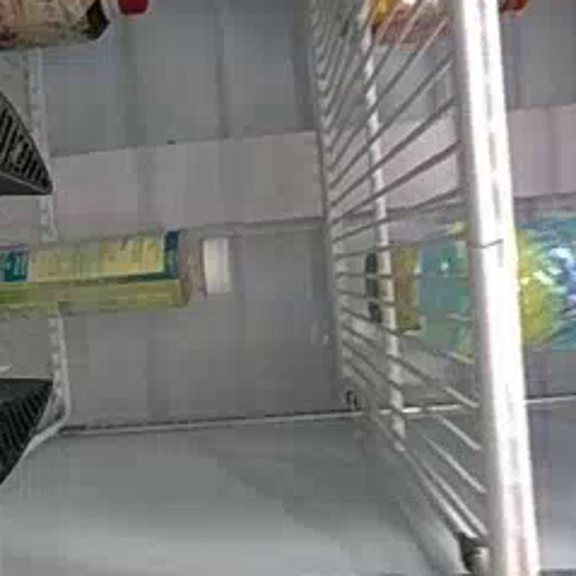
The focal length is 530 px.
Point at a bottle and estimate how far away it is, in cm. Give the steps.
Position in the image: (160, 268)
Opposite edges: (100, 243), (106, 312)
Apparent span = sqrt((106 - 100)**2 + (312 - 243)**2) = 69 px
True span ~ 4.9 cm
Distance = focal length * true span / apparent span = 530 * 4.9 / 69 = 37.6 cm
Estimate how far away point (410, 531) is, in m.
0.268
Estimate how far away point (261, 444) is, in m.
0.425
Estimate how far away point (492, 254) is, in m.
0.175
